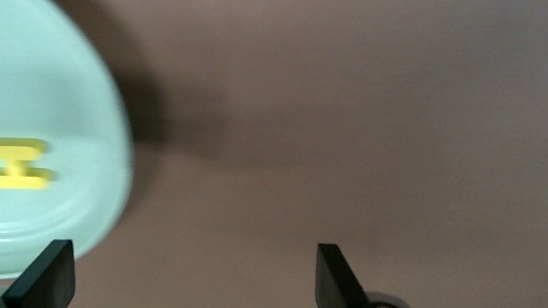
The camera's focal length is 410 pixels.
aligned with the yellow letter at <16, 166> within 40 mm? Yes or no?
No
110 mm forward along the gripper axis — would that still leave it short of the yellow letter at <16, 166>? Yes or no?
No
